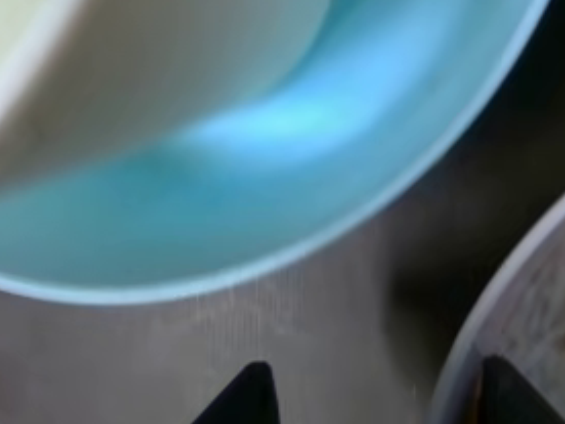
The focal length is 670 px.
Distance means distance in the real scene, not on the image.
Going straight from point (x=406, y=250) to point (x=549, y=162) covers 31 mm.
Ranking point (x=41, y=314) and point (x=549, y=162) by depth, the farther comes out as point (x=41, y=314).
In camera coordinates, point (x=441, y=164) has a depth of 119 mm.
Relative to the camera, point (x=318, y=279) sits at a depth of 128 mm.
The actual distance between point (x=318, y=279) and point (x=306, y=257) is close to 5 mm.
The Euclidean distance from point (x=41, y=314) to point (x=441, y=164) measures 88 mm.
